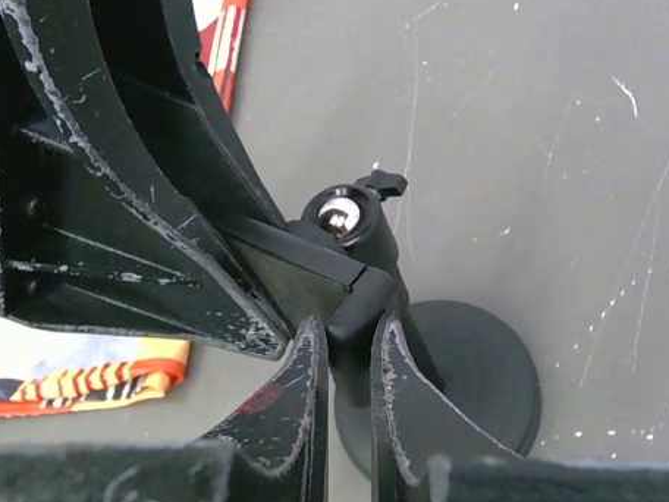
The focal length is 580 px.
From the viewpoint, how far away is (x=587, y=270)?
12.81 inches

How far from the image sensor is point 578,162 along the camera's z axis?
36.6 centimetres

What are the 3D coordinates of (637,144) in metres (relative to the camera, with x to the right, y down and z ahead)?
(0.195, -0.069, 0.358)

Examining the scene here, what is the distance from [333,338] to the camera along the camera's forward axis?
0.137 metres

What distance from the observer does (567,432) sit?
0.284 metres

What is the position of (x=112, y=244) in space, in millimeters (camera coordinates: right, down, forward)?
(-59, -2, 156)

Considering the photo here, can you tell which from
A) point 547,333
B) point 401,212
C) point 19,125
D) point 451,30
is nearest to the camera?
point 19,125

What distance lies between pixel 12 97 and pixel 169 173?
5.9 cm

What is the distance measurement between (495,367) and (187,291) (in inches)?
7.65

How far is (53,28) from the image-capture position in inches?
4.49

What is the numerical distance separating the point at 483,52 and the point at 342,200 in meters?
0.323

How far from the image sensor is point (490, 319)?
12.63 inches

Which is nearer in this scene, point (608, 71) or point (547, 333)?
point (547, 333)

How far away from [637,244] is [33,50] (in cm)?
31.6

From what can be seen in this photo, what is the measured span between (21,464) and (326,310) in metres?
0.116

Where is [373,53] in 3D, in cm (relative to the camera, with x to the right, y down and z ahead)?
(3.4, -16.9, 49.1)

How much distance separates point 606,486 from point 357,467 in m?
0.292

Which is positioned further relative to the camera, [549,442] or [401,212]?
[401,212]

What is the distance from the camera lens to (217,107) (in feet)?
0.585

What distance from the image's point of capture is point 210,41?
563mm

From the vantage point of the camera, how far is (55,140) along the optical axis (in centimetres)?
12.9

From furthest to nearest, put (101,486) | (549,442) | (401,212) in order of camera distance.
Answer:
(401,212) > (549,442) > (101,486)
